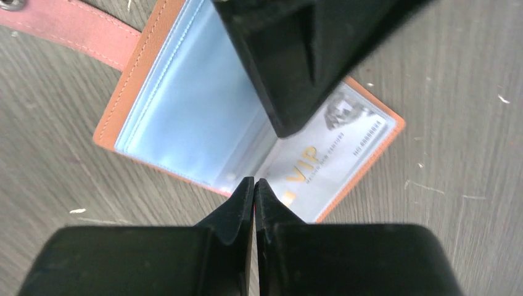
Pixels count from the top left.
Looking at the gripper, is the strap at (64, 21) off to its left or its right? Reply in plain English.
Answer: Left for the strap at (64, 21).
Forward distance along the gripper's pointing direction, fingertips to the strap at (64, 21) in m? Round it. Reply in plain English.
Answer: It's 0.03 m.
